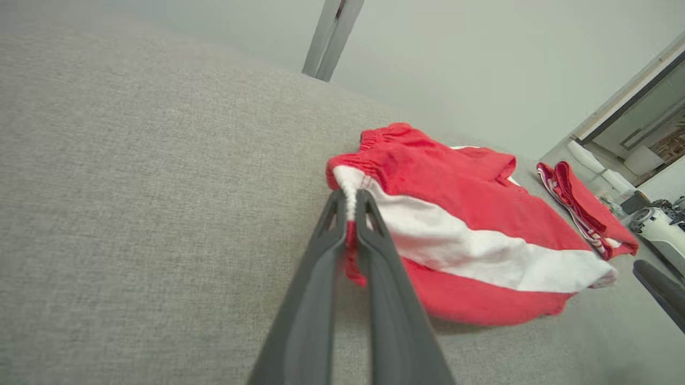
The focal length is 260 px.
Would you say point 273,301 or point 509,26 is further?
point 509,26

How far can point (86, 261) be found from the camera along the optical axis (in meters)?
0.118

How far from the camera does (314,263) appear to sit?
0.071 meters

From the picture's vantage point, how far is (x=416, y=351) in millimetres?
53

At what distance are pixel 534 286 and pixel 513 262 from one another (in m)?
0.035

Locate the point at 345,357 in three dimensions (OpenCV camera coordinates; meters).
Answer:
(0.002, 0.096, 0.141)

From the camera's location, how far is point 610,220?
0.428 meters

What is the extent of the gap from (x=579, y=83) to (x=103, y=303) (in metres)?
1.169

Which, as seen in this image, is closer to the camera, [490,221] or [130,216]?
[130,216]

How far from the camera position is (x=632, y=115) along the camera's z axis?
304.7 centimetres

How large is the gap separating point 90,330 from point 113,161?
0.318ft

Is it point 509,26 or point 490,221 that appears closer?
point 490,221

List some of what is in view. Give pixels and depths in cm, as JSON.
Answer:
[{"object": "wall", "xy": [455, 53], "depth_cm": 68.3}]

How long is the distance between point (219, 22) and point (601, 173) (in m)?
3.563

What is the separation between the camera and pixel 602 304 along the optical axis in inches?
11.32

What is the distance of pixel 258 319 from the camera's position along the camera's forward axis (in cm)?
13.4

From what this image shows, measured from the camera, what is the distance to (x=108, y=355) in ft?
0.335

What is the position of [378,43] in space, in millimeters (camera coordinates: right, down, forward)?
(90, -346, 639)
